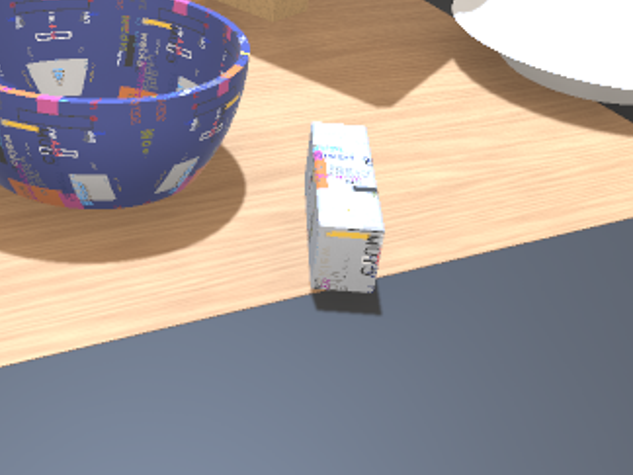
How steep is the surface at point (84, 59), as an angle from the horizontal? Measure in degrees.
69
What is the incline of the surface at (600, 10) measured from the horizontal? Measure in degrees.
26
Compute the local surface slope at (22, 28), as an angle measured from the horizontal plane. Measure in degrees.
79
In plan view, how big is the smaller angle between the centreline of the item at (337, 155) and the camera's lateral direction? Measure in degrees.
88
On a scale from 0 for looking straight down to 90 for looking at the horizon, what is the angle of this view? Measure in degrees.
59
